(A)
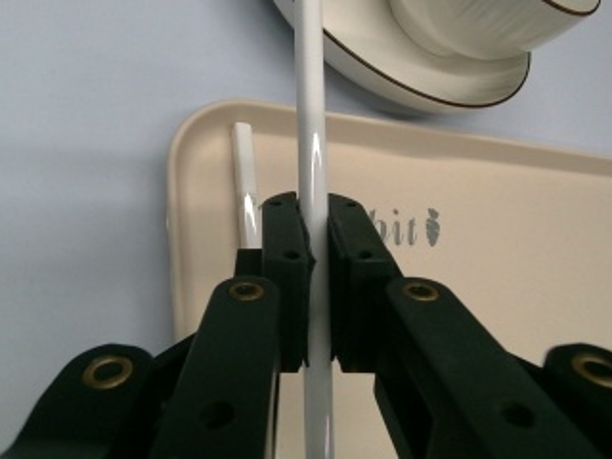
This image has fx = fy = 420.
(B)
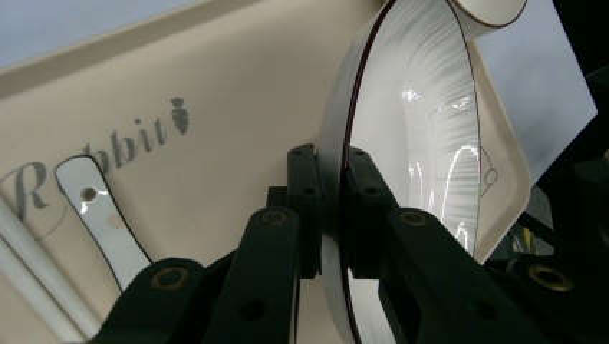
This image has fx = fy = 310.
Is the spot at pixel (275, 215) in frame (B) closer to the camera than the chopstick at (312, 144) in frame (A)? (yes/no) Yes.
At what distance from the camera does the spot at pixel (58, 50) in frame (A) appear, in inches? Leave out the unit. 5.8
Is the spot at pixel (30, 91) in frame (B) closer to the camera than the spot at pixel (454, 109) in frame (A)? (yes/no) Yes.
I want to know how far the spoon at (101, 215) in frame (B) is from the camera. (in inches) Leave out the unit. 5.9
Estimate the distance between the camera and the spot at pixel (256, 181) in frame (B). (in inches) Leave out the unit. 7.5
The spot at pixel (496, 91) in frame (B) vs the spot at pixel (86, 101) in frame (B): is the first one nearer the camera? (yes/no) No.
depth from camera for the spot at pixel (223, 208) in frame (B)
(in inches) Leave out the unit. 7.0
